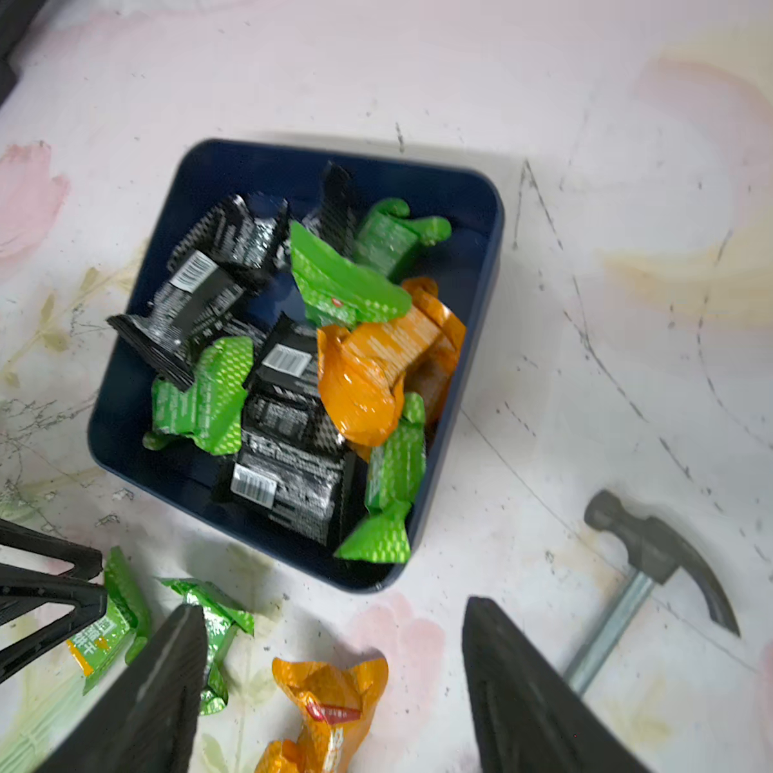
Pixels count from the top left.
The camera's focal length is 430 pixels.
<question>Which side of the hammer at [655, 541] is its far side from the gripper, left or right, as the camera sees it?
A: right
B: left</question>
<answer>A</answer>
<question>Seen from the camera, would moving leftward make the gripper's sideways miss of the hammer at [655, 541] worse?
A: no
B: yes</question>
<answer>B</answer>
